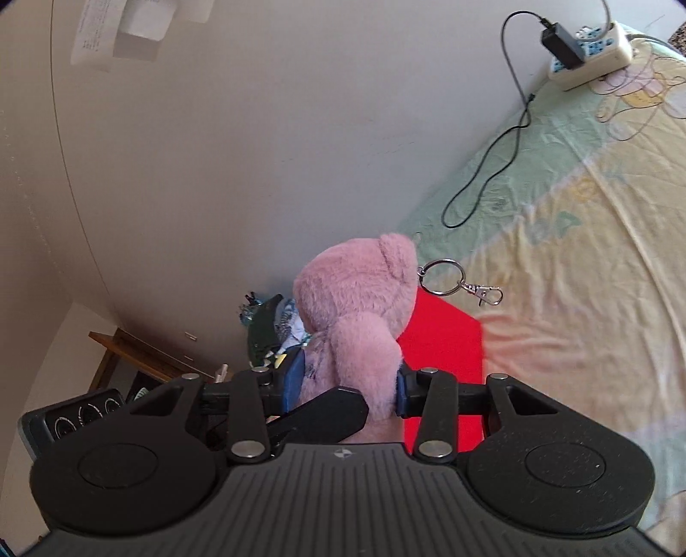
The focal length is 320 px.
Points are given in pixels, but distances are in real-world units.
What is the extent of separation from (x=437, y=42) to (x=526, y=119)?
0.682ft

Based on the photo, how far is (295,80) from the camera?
547mm

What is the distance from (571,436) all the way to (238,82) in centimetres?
73.8

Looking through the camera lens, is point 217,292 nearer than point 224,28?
No

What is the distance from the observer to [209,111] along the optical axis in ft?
2.06

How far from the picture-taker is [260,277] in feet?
3.69

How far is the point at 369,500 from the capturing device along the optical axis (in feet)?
0.14

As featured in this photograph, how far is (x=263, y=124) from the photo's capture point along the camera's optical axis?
2.116ft

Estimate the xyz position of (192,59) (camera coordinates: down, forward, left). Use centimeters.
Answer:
(-48.0, 51.9, 33.4)

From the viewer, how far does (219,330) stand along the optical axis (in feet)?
5.28

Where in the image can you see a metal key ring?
[446, 276]

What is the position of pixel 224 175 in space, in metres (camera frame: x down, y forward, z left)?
(-0.275, 0.783, 0.321)

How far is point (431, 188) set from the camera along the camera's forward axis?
68.9 centimetres

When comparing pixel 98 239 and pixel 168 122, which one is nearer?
pixel 168 122

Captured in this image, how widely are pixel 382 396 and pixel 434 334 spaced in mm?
226

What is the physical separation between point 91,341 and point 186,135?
8.434ft

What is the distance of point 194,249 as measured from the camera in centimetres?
107.8

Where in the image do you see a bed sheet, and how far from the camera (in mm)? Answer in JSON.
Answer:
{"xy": [579, 279], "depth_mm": 260}
